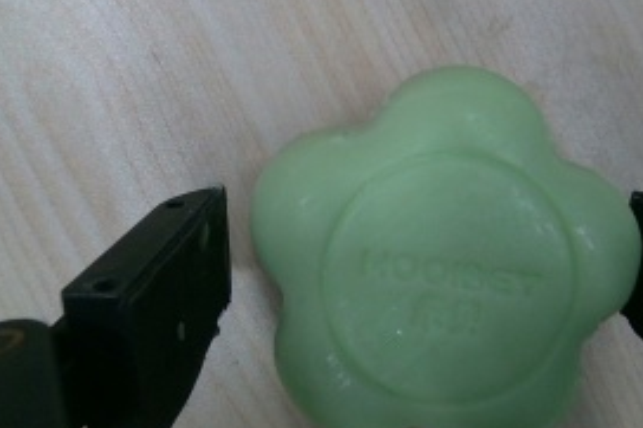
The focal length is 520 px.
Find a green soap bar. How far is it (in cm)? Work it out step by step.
Position in the image: (447, 244)
Endpoints: (304, 137), (564, 409)
Apparent size = √((564 − 304)² + (409 − 137)²) = 376 px
Real size ≈ 6.0 cm
Depth = focal length × real size ÷ apparent size = 520 × 6.0 ÷ 376 = 8.3 cm
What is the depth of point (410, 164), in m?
0.077
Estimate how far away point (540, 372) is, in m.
0.080
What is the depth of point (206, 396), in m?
0.114
